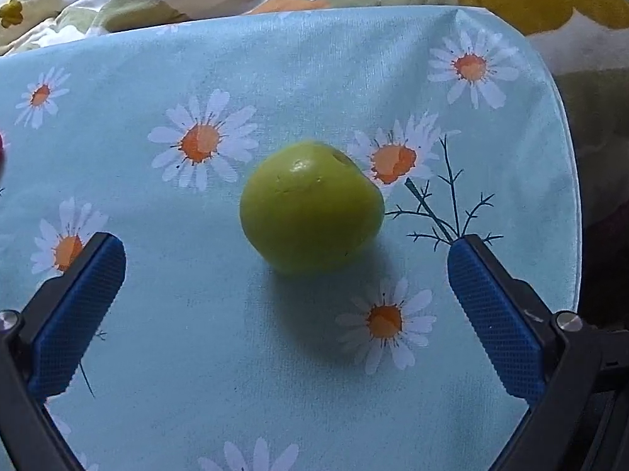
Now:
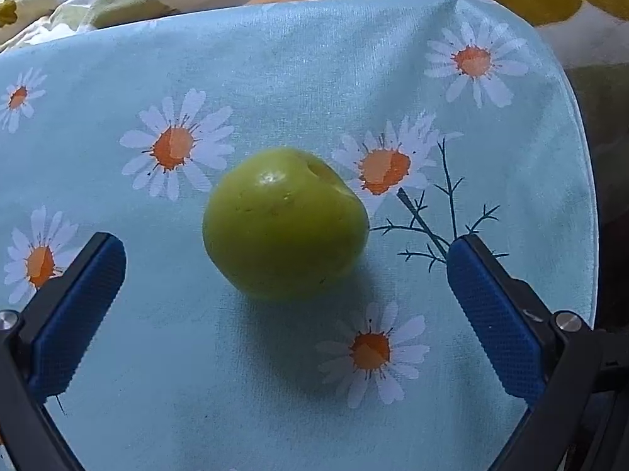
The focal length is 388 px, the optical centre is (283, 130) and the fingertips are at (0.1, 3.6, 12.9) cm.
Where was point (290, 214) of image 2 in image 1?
[320, 196]
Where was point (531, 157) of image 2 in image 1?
[522, 151]
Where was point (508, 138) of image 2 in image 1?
[501, 135]
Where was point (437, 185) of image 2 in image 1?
[440, 176]
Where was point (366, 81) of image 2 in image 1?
[376, 84]
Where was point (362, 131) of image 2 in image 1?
[374, 128]
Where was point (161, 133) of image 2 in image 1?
[188, 130]
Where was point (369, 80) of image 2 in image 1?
[378, 84]
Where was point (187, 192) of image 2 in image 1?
[215, 183]
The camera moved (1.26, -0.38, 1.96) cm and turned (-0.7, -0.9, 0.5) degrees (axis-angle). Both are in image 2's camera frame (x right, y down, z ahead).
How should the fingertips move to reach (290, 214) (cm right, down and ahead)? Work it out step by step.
Match in image 1: (320, 196)
Lens distortion: small
With the camera's turn undone = (320, 196) rotated by (0.7, 0.9, -0.5) degrees = (327, 191)
Disparity in x = 327 - 290 = 37 px
Pixels from centre = 327 - 283 = 44 px
Depth = (focal length * move right - pixels from centre * move ahead) / disparity = (388 * 1.26 - 44 * 1.96) / 37 = (488.88 - 86.24) / 37 = 402.64 / 37 = 10.9 cm
Right of the camera = (x - centre x) * depth / focal length = (290 - 283) * 10.9 / 388 = 0.2 cm
Down from the camera = (y - centre y) * depth / focal length = (214 - 130) * 10.9 / 388 = 2.4 cm
Offset = (right, down, depth) - fingertips = (0.2, 2.4, 10.9) - (0.1, 3.6, 12.9) = (0.1, -1.2, -2.0) cm
Between the fingers? maybe
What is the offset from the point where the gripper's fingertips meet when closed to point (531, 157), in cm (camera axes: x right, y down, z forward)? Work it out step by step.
Match in image 1: (522, 151)
Lens distortion: significant, but it mostly cancels in the depth
With the camera's turn undone = (522, 151) rotated by (0.7, 0.9, -0.5) degrees = (531, 144)
Disparity in y = 144 - 157 = -13 px
Pixels from centre = 144 - 130 = 14 px
Depth = (focal length * move down - pixels from centre * move ahead) / disparity = (388 * (-0.38) - 14 * 1.96) / (-13) = (-147.44 - 27.44) / (-13) = -174.88 / (-13) = 13.5 cm
Right of the camera ~ 10.2 cm
Down from the camera ~ 1.1 cm
Offset = (right, down, depth) - fingertips = (10.2, 1.1, 13.5) - (0.1, 3.6, 12.9) = (10.1, -2.5, 0.6) cm
Between the fingers? no
